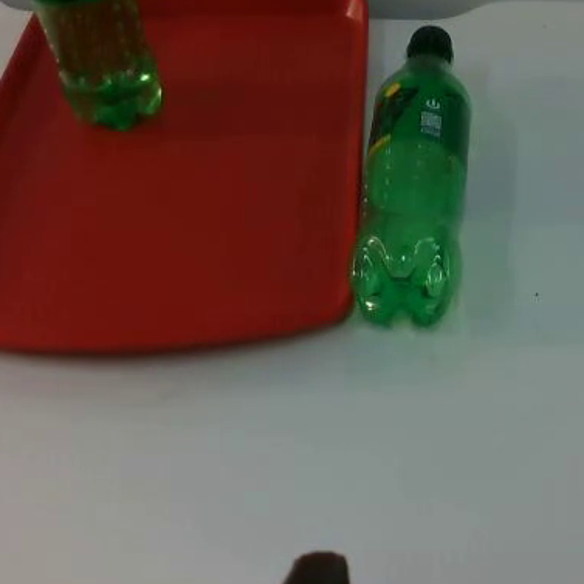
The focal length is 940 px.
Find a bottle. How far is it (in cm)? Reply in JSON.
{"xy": [405, 264], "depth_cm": 48.2}
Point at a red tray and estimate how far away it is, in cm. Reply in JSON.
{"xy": [199, 228], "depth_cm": 57.6}
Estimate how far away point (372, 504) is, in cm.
44.6
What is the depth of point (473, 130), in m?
0.626
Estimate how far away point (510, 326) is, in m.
0.513
